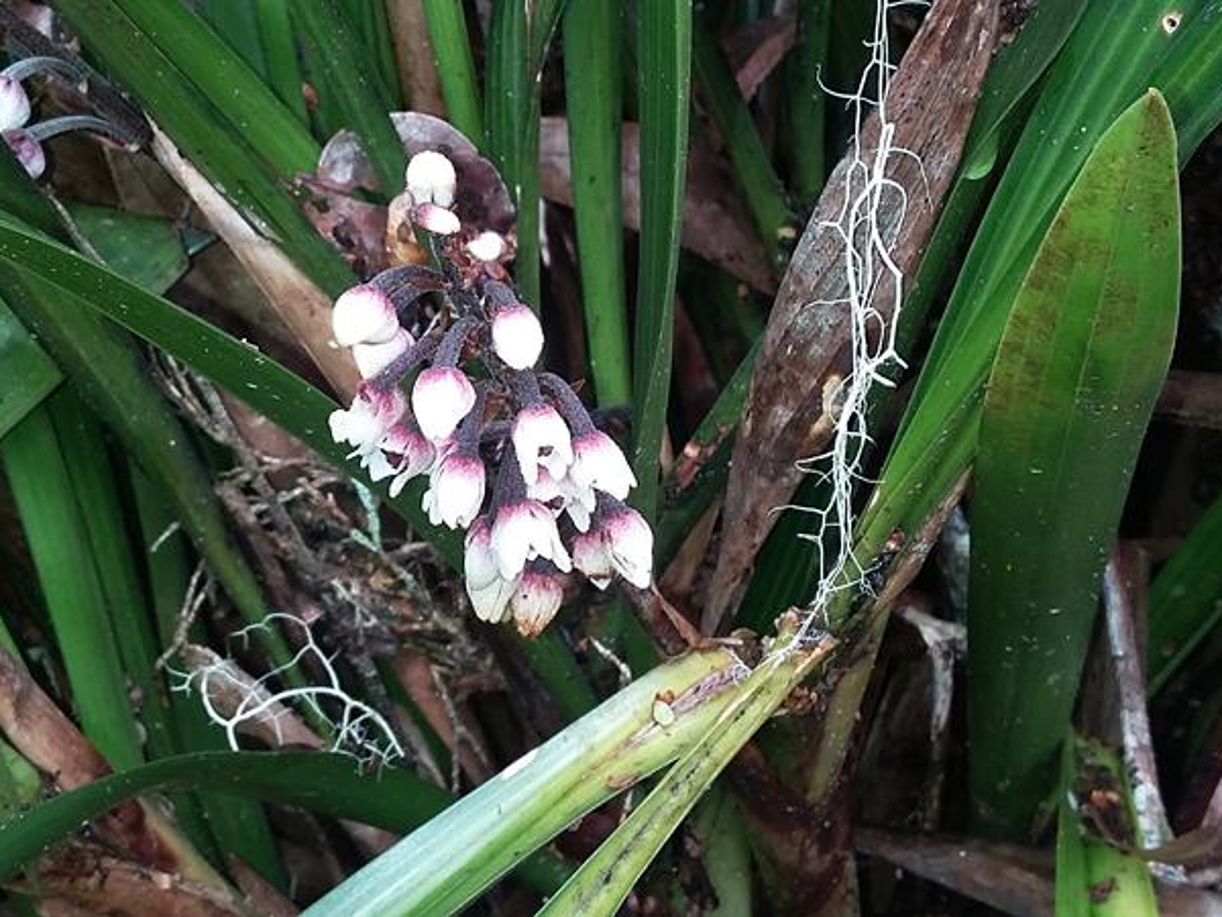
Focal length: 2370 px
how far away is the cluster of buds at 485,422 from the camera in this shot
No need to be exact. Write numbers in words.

Four hundred forty-six millimetres

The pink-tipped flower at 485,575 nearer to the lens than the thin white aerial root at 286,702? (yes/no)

Yes

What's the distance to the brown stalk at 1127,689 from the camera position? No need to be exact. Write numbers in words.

Five hundred thirty-six millimetres

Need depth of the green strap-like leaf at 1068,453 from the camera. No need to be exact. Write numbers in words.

Four hundred forty-nine millimetres

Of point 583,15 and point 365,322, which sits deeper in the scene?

Point 583,15

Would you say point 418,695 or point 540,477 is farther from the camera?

Point 418,695

